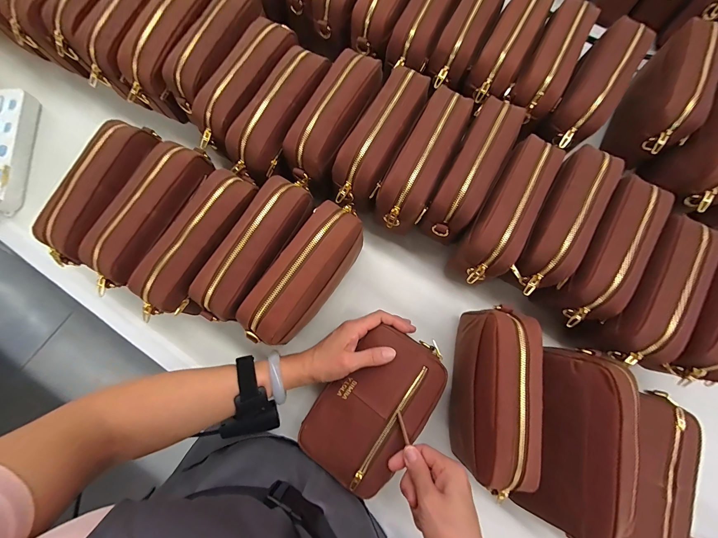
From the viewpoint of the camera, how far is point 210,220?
1.215ft

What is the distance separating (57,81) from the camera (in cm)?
60.3

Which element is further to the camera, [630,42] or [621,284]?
[630,42]

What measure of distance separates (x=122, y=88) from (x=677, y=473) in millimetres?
917

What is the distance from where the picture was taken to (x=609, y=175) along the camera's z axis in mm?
380

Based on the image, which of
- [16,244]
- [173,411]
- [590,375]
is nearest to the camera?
[173,411]

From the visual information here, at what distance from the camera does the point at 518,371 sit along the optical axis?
331 mm

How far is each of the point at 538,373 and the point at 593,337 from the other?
0.430 feet

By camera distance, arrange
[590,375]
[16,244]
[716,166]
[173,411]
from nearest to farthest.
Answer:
[173,411]
[590,375]
[716,166]
[16,244]

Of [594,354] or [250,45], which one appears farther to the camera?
[250,45]

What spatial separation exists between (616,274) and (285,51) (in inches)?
20.11

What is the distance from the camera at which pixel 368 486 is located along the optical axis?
36.1cm

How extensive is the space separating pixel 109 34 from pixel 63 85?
0.970 feet

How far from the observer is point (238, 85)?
16.32 inches

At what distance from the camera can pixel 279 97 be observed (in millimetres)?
404

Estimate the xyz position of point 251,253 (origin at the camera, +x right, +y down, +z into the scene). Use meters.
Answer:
(-0.126, -0.018, 0.359)

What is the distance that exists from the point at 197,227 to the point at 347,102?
250 mm

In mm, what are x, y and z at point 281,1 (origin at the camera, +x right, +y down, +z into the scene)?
(-127, -438, 502)

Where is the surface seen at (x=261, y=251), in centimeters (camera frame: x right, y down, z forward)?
(-11.5, -2.0, 36.3)

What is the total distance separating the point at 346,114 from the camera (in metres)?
0.41

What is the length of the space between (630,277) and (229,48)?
594mm

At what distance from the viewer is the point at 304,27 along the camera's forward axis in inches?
20.29

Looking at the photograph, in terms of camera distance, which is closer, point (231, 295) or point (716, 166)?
point (231, 295)
